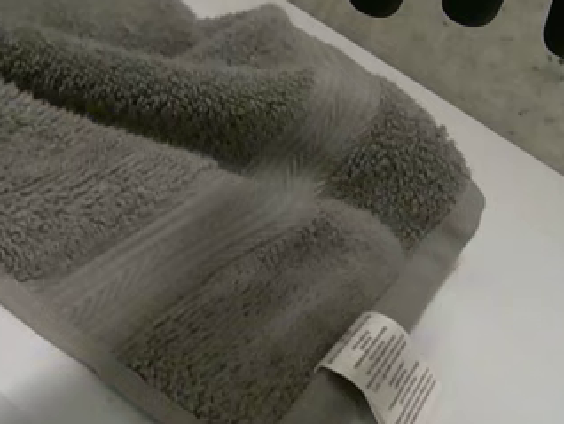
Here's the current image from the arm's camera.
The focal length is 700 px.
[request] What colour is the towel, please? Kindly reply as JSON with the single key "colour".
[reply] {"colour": "grey"}
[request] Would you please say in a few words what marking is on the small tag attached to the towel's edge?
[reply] Lines of small printed text
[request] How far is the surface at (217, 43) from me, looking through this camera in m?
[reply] 0.308 m
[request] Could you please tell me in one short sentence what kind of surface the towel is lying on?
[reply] The towel is lying on a smooth white surface.
